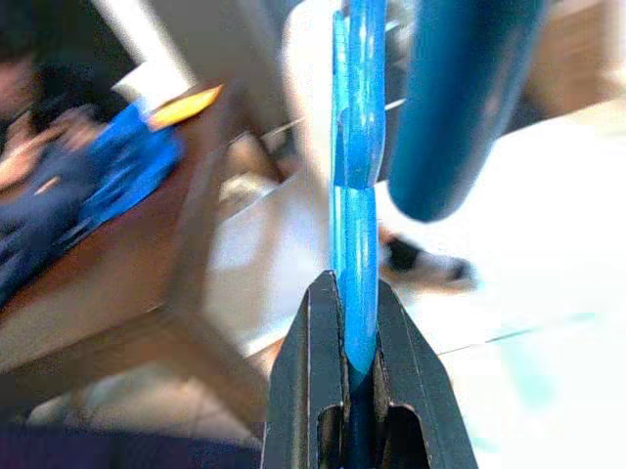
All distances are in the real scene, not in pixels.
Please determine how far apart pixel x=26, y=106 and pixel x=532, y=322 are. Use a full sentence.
Pixel x=26, y=106 and pixel x=532, y=322 are 54.2 inches apart.

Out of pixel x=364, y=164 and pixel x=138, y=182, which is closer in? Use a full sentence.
Measured from the camera, the closer of pixel x=364, y=164 and pixel x=138, y=182 is pixel x=364, y=164.

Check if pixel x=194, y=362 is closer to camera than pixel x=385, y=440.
no

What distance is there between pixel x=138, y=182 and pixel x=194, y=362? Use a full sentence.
As the crow flies, pixel x=138, y=182 to pixel x=194, y=362 is 11.5 inches.

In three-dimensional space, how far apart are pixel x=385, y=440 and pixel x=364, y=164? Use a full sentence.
Taking depth into account, pixel x=385, y=440 and pixel x=364, y=164 are 2.0 inches apart.

